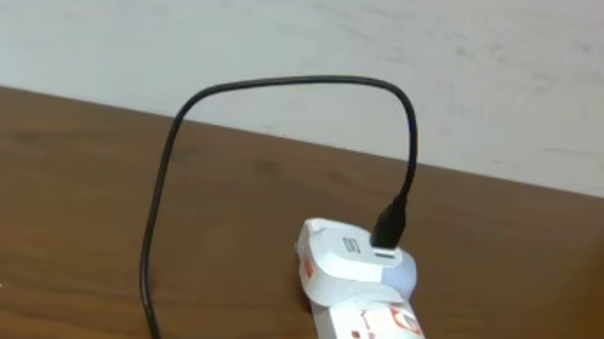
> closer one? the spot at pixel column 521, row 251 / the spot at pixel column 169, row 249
the spot at pixel column 169, row 249
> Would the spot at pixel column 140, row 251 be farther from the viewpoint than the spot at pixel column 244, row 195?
no
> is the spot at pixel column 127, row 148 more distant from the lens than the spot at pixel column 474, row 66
no
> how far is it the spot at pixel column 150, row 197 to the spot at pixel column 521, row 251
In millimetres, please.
348 mm
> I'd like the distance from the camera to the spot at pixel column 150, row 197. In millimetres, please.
459 mm
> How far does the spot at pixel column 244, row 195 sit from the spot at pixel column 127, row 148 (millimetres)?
123 mm
